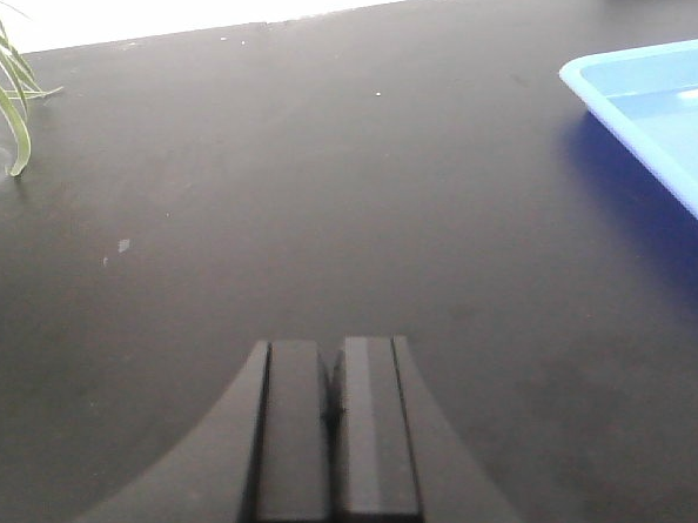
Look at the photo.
<question>Please compute the straight-line distance between the blue tray at (656, 99) and the black table at (320, 187). Use centimetres. Reply in plain English.</question>
<answer>The straight-line distance between the blue tray at (656, 99) and the black table at (320, 187) is 27.0 cm.</answer>
<question>Please compute the straight-line distance between pixel (267, 426) and pixel (664, 463). Use centimetres. Reply in plain English.</question>
<answer>The straight-line distance between pixel (267, 426) and pixel (664, 463) is 20.0 cm.</answer>
<question>Please compute the straight-line distance between pixel (102, 107) and pixel (532, 421). Use centimetres. Reply in plain English.</question>
<answer>The straight-line distance between pixel (102, 107) and pixel (532, 421) is 52.3 cm.</answer>
<question>Please compute the straight-line distance between pixel (328, 208) and pixel (263, 230). Use centimetres. Reply in plain English.</question>
<answer>The straight-line distance between pixel (328, 208) and pixel (263, 230) is 4.7 cm.</answer>
